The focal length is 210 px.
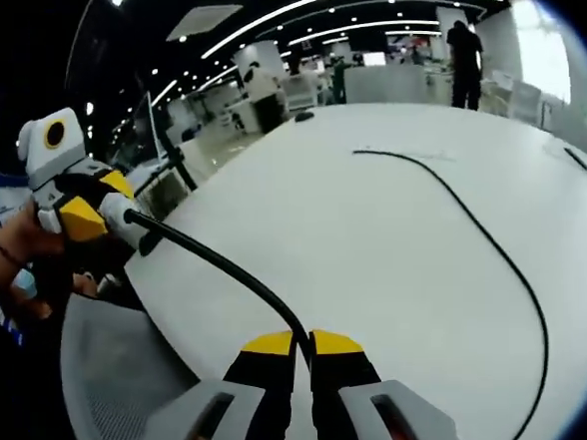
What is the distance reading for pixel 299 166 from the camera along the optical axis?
54.2 centimetres

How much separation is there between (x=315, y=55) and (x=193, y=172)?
2889 millimetres

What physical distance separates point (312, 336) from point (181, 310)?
0.958 ft

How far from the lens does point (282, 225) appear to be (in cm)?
37.6

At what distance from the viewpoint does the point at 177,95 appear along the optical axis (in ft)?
14.288

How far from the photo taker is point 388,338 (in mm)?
178

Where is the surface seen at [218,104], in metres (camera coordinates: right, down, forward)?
(-2.055, -3.187, 4.895)

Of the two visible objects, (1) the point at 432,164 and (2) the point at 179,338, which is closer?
(2) the point at 179,338

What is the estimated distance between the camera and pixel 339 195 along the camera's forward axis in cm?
39.3

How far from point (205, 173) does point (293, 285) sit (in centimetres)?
217.6

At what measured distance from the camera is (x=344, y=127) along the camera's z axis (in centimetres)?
70.1

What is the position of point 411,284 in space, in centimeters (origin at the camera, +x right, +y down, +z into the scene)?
(14.1, 7.6, 21.5)

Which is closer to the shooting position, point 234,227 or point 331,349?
point 331,349

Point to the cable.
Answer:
(227, 265)

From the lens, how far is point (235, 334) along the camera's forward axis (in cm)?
23.7

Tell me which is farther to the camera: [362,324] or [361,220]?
[361,220]

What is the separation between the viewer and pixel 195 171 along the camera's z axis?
6.448ft

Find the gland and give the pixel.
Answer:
[121,214]

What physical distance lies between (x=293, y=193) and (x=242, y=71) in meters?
6.129
